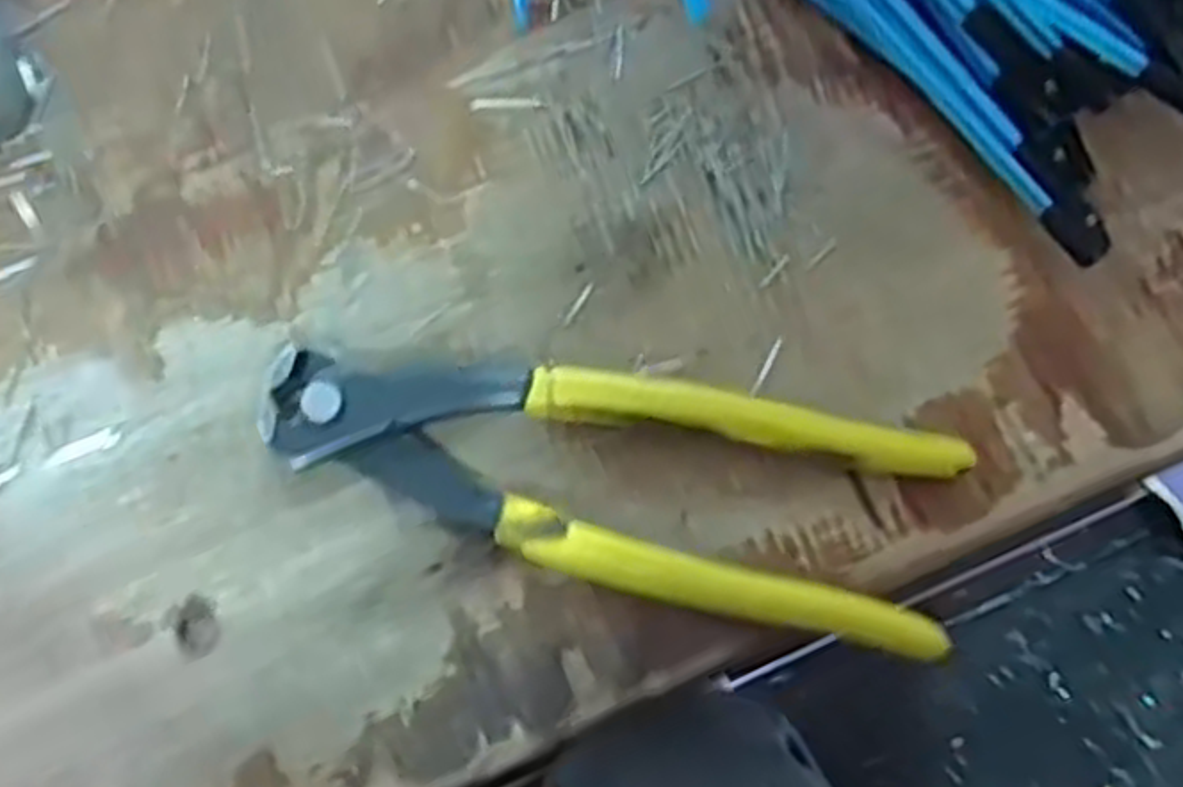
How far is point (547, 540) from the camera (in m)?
0.27
